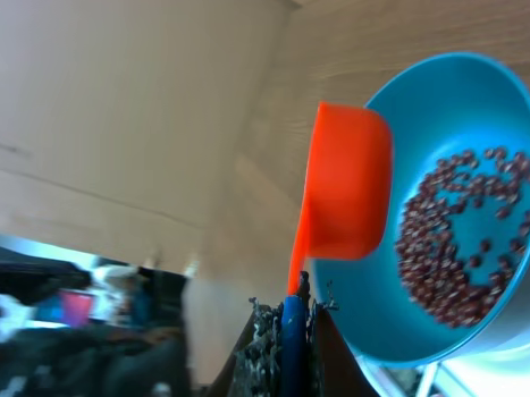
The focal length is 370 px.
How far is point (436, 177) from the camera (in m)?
0.260
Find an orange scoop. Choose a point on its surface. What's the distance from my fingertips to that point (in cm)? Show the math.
Where the fingertips would meet: at (302, 326), depth ≈ 9.5 cm
Orange scoop: at (345, 202), depth ≈ 11.9 cm
Ahead = object depth − fingertip depth = 11.9 − 9.5 = 2.4 cm
Right of the fingertips ≈ 1.4 cm
Down from the fingertips ≈ -3.1 cm
Distance = √(ahead² + right² + down²) = √(2.4² + 1.4² + (-3.1)²) = 4.2 cm
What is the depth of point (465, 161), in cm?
24.1
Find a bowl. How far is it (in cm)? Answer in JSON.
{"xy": [456, 106], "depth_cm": 22.8}
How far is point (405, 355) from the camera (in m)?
0.182
